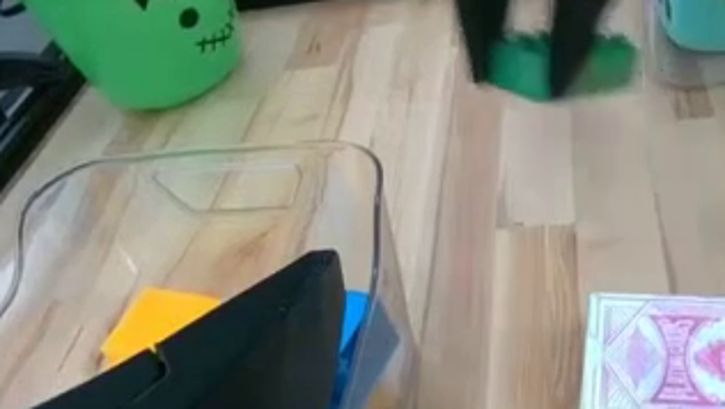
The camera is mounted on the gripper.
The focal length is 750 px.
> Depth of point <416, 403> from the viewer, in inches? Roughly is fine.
14 inches.
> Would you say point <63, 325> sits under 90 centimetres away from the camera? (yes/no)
Yes.
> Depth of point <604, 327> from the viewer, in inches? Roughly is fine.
13 inches.
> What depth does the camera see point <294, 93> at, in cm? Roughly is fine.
57 centimetres.
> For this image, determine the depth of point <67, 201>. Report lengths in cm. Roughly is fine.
54 centimetres.
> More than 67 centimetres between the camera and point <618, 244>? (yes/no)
No.
